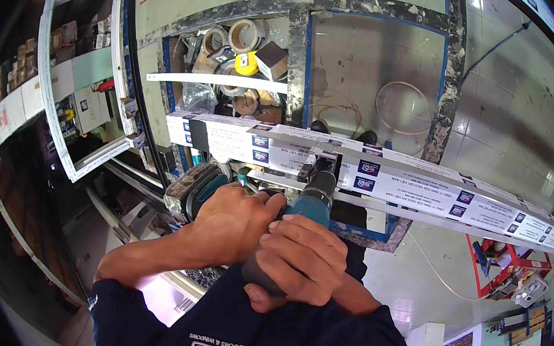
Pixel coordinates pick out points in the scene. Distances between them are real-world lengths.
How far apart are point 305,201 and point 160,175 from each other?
0.82m

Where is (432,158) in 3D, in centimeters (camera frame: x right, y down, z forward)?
(34.1, -3.4, 34.9)

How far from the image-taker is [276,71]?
18.35 inches

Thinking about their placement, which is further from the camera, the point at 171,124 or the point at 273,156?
the point at 171,124

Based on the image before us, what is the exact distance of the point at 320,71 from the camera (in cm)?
103.8

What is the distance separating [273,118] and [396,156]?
339 mm

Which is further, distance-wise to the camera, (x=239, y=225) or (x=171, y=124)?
(x=171, y=124)

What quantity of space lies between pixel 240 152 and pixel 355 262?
43.3 centimetres

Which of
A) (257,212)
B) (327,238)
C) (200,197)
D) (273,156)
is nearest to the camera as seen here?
(327,238)

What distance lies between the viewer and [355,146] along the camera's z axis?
390mm

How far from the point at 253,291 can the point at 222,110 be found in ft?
1.96

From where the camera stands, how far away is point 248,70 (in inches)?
18.91

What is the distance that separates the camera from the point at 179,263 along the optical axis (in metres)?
0.22

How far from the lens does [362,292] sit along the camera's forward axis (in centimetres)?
32.5

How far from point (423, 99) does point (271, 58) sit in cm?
96.0

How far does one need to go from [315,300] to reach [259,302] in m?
0.06

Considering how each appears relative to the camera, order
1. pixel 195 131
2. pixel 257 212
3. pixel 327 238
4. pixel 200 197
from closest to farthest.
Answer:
pixel 327 238 → pixel 257 212 → pixel 200 197 → pixel 195 131

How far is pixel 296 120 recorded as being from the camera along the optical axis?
458 mm

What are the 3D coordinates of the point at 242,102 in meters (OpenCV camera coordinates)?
(-0.107, -0.221, 0.603)

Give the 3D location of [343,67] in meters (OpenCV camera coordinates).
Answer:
(0.364, -0.594, 0.980)

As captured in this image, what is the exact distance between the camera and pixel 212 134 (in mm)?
523

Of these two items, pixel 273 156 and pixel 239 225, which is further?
pixel 273 156

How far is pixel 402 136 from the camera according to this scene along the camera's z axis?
1.01 meters
